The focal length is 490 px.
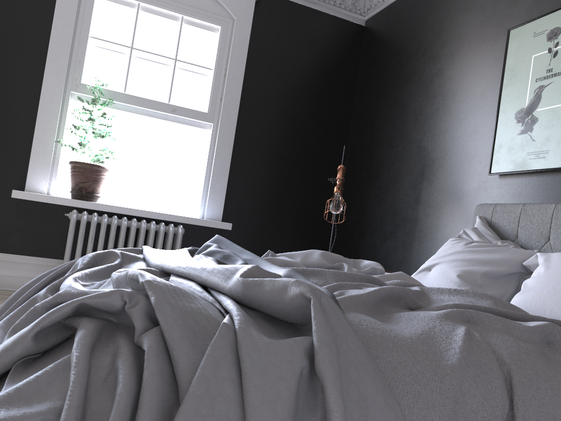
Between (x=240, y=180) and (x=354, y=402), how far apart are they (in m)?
4.39

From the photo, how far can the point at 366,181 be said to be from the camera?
5.18m

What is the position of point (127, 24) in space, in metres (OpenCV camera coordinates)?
(-1.48, -1.90, 4.71)

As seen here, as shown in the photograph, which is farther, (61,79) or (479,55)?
(61,79)

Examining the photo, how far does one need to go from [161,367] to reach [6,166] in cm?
428

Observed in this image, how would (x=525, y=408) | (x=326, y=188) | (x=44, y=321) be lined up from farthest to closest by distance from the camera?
(x=326, y=188), (x=525, y=408), (x=44, y=321)

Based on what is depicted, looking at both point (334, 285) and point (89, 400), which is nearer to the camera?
point (89, 400)

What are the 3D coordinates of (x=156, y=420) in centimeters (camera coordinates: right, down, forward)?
(-21, 34, 83)

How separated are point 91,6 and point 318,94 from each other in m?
2.49

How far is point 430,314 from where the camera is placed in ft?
4.93

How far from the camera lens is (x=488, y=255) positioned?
267cm

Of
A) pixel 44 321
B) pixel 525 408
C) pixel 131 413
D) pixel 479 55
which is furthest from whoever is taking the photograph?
pixel 479 55

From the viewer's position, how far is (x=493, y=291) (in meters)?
2.56

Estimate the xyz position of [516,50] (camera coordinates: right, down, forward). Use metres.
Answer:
(1.67, -1.20, 3.44)

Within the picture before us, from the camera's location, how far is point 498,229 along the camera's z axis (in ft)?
10.5

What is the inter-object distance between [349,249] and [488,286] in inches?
108

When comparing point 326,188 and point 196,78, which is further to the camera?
point 326,188

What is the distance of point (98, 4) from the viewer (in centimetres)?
461

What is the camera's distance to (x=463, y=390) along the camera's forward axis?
1179 mm

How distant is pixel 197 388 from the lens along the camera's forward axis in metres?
0.85

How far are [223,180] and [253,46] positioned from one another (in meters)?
1.52

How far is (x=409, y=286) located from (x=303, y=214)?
3371mm

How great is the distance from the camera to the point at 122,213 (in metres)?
4.54
